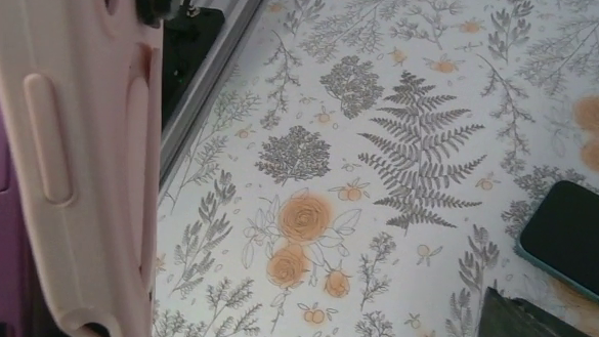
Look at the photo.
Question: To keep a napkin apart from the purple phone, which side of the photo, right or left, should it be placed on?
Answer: right

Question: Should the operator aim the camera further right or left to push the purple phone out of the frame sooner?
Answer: right

